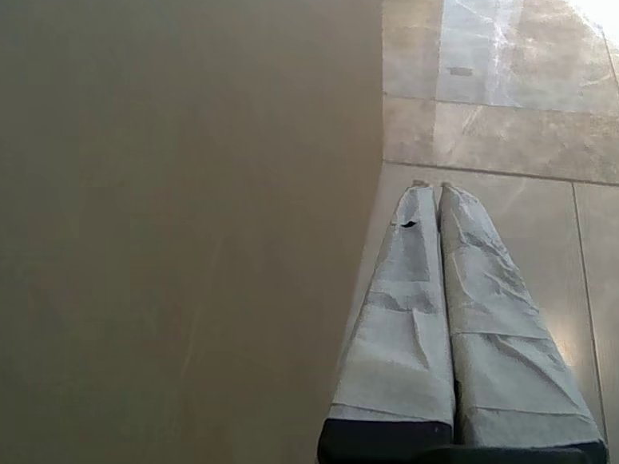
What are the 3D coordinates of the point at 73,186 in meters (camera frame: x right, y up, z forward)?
(-0.081, 0.016, 0.195)

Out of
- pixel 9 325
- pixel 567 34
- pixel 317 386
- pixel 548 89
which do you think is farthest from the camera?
pixel 567 34

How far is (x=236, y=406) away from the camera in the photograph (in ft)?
1.26

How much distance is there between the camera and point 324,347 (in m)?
0.69

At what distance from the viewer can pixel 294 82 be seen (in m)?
0.44

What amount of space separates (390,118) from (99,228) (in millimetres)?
1096

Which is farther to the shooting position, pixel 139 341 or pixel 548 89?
pixel 548 89

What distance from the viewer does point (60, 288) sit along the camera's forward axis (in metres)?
0.19

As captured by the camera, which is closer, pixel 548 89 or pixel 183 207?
pixel 183 207

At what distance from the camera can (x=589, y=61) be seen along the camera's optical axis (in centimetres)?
133.8

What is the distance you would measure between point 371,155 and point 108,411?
76.7cm

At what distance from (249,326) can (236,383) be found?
0.04m

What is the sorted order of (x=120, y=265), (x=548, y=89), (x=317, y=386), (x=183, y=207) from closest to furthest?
(x=120, y=265), (x=183, y=207), (x=317, y=386), (x=548, y=89)

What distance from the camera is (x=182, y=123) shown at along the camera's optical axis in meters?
0.26

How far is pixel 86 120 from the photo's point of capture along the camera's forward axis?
0.20 meters

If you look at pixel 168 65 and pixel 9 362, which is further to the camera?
pixel 168 65

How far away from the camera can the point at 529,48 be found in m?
1.41

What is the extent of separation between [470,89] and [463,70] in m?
0.09

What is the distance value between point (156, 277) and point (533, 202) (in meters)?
0.92

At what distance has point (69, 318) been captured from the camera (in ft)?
0.66

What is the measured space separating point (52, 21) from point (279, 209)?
0.27 m

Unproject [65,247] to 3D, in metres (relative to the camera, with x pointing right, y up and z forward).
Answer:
(-0.084, -0.005, 0.194)

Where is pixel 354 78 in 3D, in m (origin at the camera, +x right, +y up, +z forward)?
(0.062, 0.211, 0.710)
